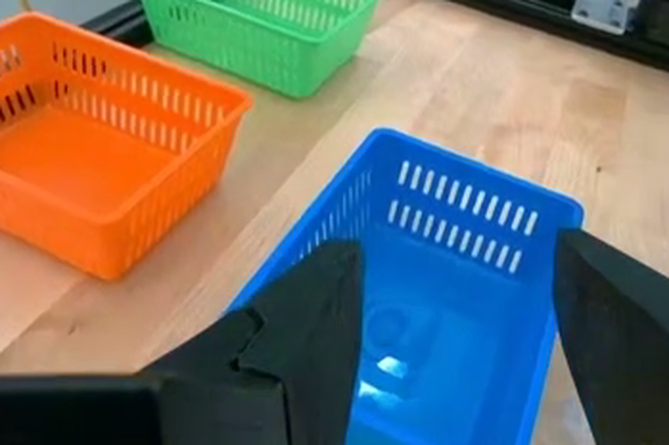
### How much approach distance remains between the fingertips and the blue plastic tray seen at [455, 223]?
0.197 m

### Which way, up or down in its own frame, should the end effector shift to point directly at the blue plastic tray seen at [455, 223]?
down

